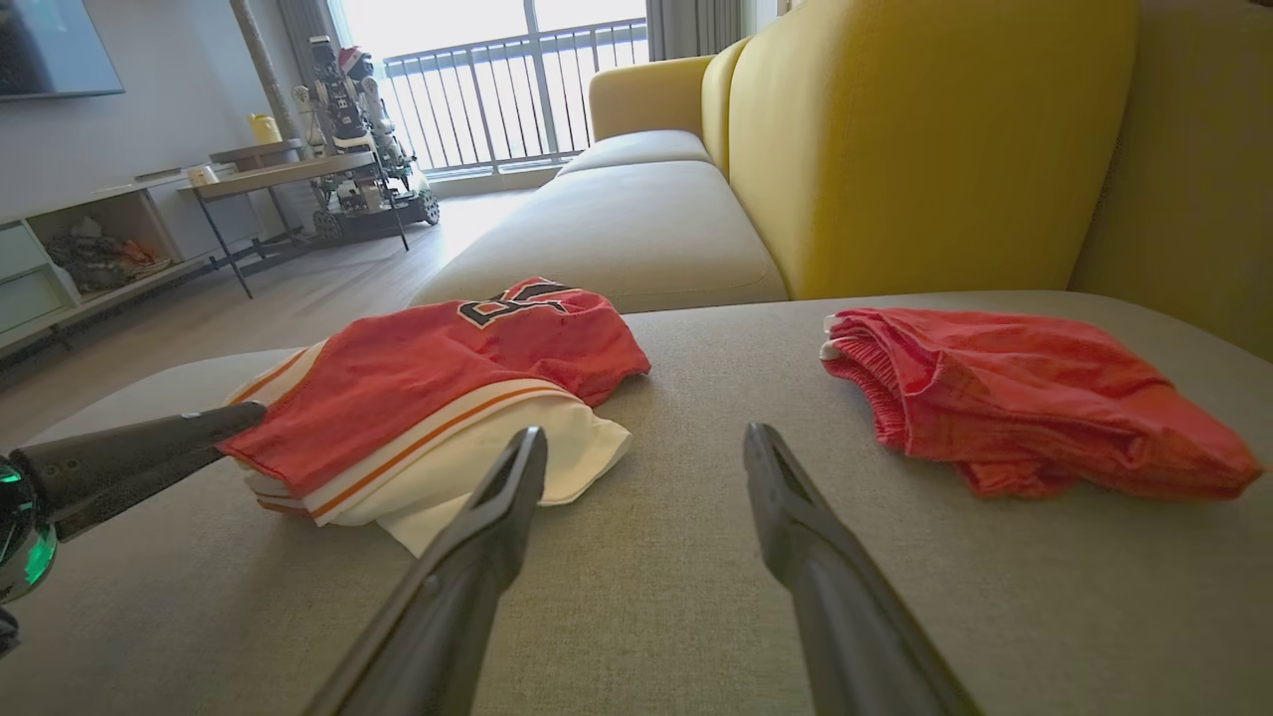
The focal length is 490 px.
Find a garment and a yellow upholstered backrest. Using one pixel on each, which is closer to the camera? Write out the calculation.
Garment: pixel (400, 401), depth: about 26.2 cm
Yellow upholstered backrest: pixel (926, 110), depth: about 49.7 cm
Comparison: 26.2 < 49.7
Closer to the camera: garment
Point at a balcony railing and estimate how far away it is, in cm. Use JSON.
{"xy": [483, 97], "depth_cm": 364.9}
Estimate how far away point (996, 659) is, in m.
0.17
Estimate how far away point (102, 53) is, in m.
2.02
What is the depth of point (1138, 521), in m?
0.21
